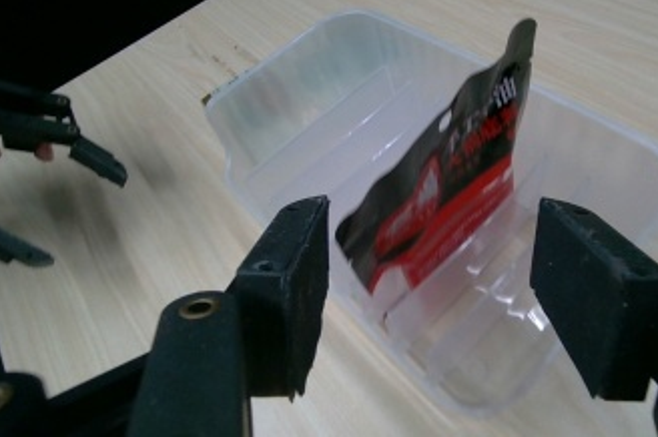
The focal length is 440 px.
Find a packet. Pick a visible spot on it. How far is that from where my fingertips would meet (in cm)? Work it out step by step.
Where the fingertips would meet: at (423, 221), depth ≈ 11.2 cm
Packet: at (440, 191), depth ≈ 18.6 cm
Forward = object depth - fingertip depth = 18.6 - 11.2 = 7.4 cm
Right of the fingertips ≈ 1.3 cm
Down from the fingertips ≈ -0.9 cm
Total distance = sqrt(forward^2 + right^2 + down^2) = sqrt(7.4^2 + 1.3^2 + (-0.9)^2) = 7.6 cm
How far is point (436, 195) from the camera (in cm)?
18.6
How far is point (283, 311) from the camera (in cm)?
6.8
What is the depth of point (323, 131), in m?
0.291
